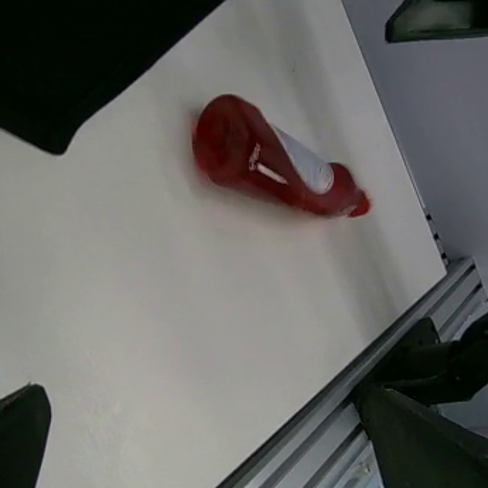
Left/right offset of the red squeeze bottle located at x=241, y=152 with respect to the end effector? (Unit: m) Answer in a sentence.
The lateral offset of the red squeeze bottle located at x=241, y=152 from the gripper fingertips is 0.018 metres to the right.
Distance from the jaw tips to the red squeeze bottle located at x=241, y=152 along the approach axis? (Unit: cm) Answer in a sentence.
The forward offset of the red squeeze bottle located at x=241, y=152 from the gripper's fingertips along the tool axis is 29.5 centimetres.
